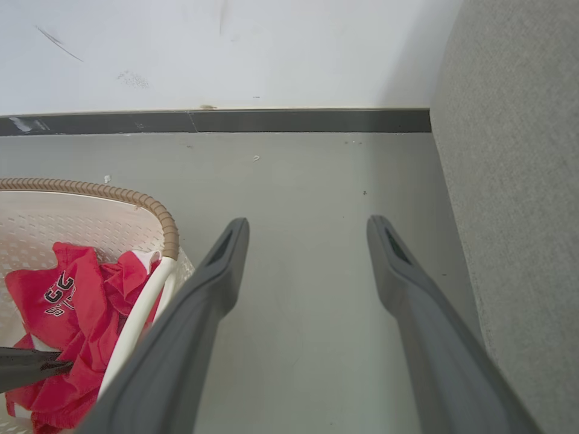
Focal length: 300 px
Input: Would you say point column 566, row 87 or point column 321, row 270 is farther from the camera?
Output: point column 321, row 270
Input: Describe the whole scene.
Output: Two dark gripper fingers reach over a plain grey floor, with a pale basket of red fabric on the left and a grey textured surface on the right. At the back, a white wall with a few scuff marks meets the floor at a dark baseboard.
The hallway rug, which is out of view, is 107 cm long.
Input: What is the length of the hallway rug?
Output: The hallway rug is 107 cm long.
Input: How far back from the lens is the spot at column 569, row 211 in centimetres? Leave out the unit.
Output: 13.2
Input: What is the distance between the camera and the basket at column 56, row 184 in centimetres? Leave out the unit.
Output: 26.0
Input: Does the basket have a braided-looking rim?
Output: Yes, it does.
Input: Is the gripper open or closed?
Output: The gripper is open.
